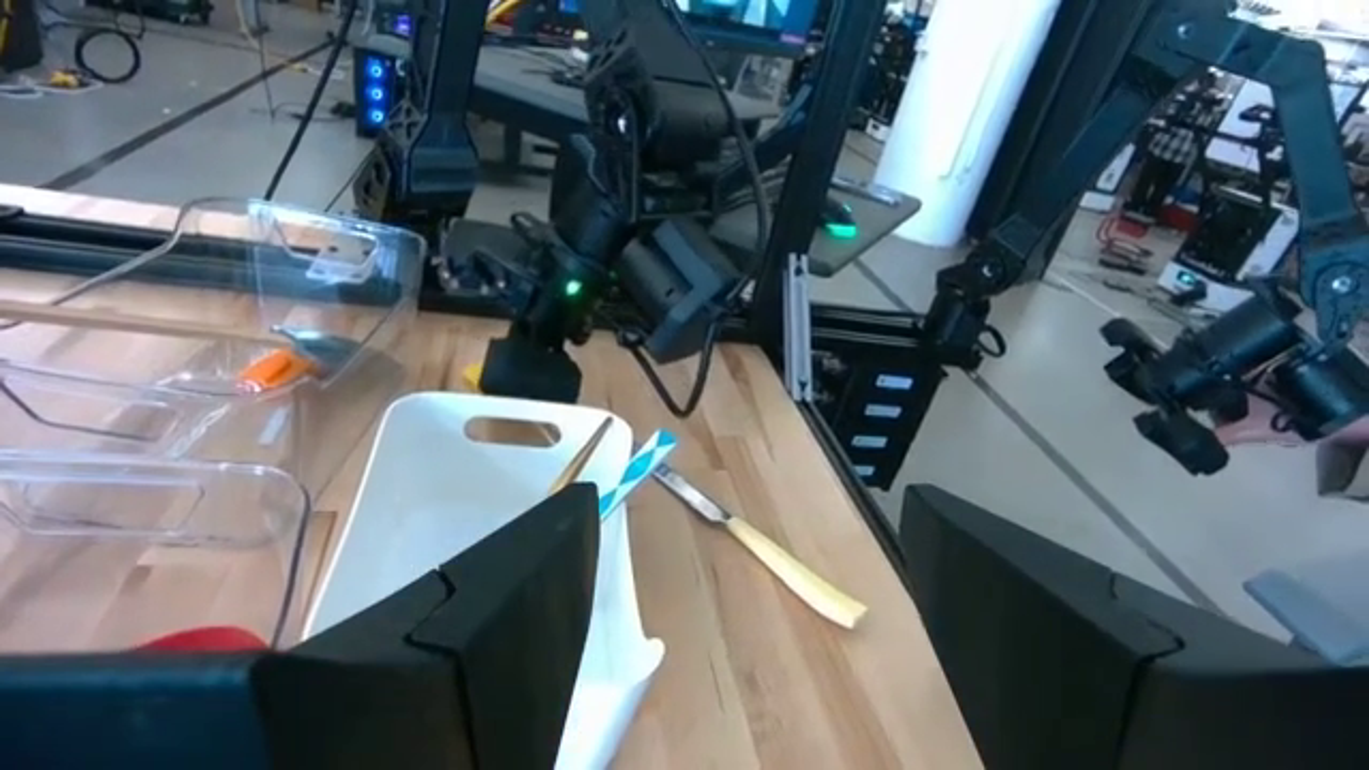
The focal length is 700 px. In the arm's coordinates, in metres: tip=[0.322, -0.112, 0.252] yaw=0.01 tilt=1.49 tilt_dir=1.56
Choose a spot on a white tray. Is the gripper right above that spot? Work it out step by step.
White tray: at (450, 484)
Where the gripper would land: below the picture
Gap right in the picture ≈ -0.111 m
Gap up in the picture ≈ 0.266 m
Picture right, in the arm's axes = (cos(yaw), sin(yaw)) = (cos(0.01), sin(0.01)) = (1.000, 0.010)
Picture up, in the arm's axes = (-sin(yaw), cos(yaw)) = (-0.010, 1.000)
Move = gap right · picture right + gap up · picture up = -0.111 · (1.000, 0.010) + 0.266 · (-0.010, 1.000) = (-0.114, 0.265) m
Target = tip + move = (0.322, -0.112) + (-0.114, 0.265) = (0.208, 0.153) m
Length of the move = √((-0.114)² + 0.265²) = 0.288 m
Lined up (within 0.02 m)? 0.288 ≥ 0.02, so no
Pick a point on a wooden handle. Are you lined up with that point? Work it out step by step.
Wooden handle: at (839, 608)
Where the gripper would land: below the picture
Gap right in the picture ≈ 0.136 m
Gap up in the picture ≈ 0.237 m
Picture right, in the arm's axes = (cos(yaw), sin(yaw)) = (cos(0.01), sin(0.01)) = (1.000, 0.010)
Picture up, in the arm's axes = (-sin(yaw), cos(yaw)) = (-0.010, 1.000)
Move = gap right · picture right + gap up · picture up = 0.136 · (1.000, 0.010) + 0.237 · (-0.010, 1.000) = (0.134, 0.238) m
Target = tip + move = (0.322, -0.112) + (0.134, 0.238) = (0.456, 0.126) m
Length of the move = √(0.134² + 0.238²) = 0.273 m
Lined up (within 0.02 m)? 0.273 ≥ 0.02, so no
